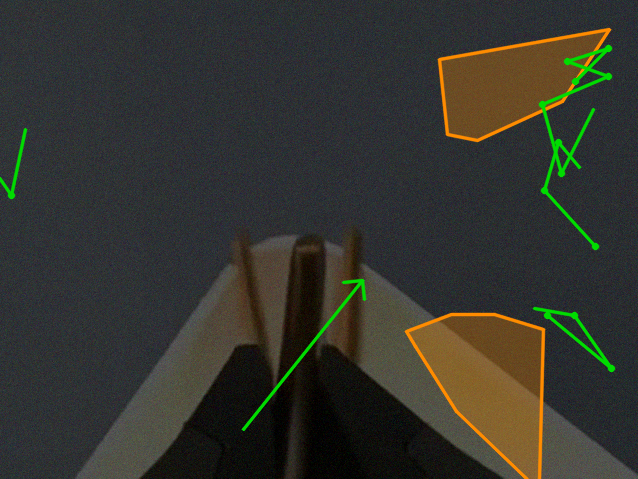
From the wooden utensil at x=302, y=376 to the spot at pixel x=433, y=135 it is 6.6 inches.
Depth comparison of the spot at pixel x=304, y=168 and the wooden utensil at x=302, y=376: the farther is the spot at pixel x=304, y=168.
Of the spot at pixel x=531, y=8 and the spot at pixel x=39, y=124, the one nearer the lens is the spot at pixel x=531, y=8.
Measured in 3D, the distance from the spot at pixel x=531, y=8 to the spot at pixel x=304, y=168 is 3.9 inches.
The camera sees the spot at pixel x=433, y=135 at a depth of 9.5 inches.
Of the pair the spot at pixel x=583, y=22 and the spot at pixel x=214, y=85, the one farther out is the spot at pixel x=214, y=85.
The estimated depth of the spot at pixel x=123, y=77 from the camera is 11.2 inches.
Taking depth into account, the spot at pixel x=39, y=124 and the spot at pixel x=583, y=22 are 9.3 inches apart.
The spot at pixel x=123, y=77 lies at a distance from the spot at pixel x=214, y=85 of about 1.9 inches.
